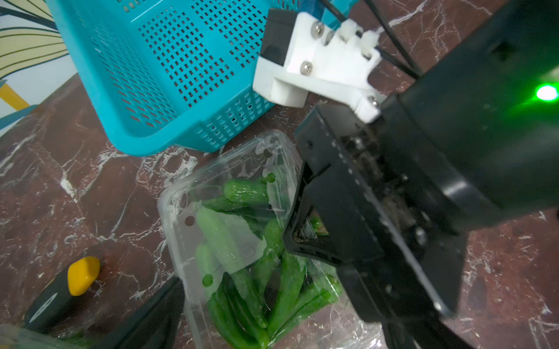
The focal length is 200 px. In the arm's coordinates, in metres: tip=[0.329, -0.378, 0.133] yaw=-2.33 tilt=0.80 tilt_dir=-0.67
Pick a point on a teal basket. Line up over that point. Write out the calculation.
Teal basket: at (164, 57)
Spot straight below the gripper: (287, 267)
Gap right in the picture: about -0.178 m
Gap up in the picture: about 0.261 m
Picture right, in the arm's axes = (cos(yaw), sin(yaw)) = (cos(-2.33), sin(-2.33)) = (-0.688, -0.725)
Picture up, in the arm's axes = (-sin(yaw), cos(yaw)) = (0.725, -0.688)
Move = gap right * picture right + gap up * picture up = -0.178 * (-0.688, -0.725) + 0.261 * (0.725, -0.688) = (0.312, -0.051) m
Target = tip + move = (0.329, -0.378) + (0.312, -0.051) = (0.641, -0.429) m
Length of the move = sqrt(0.312^2 + (-0.051)^2) = 0.316 m
Lined up already (within 0.02 m)? 0.316 >= 0.02, so no
